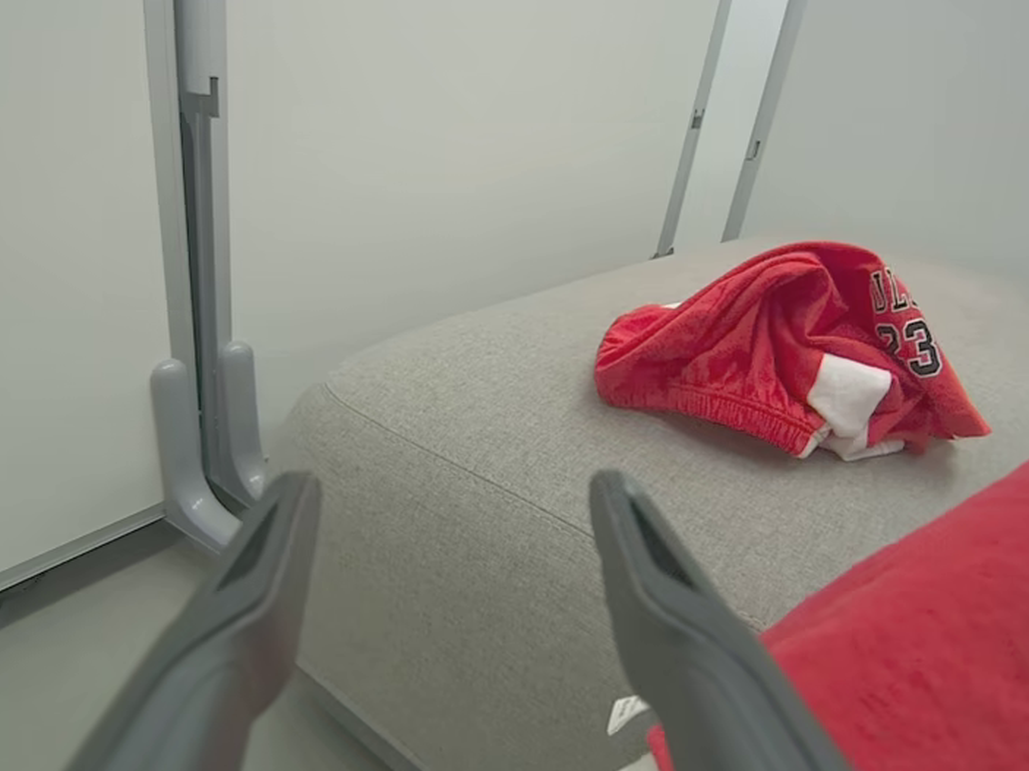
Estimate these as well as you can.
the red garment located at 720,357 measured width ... 0.111 meters.
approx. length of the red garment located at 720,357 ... 0.181 meters.
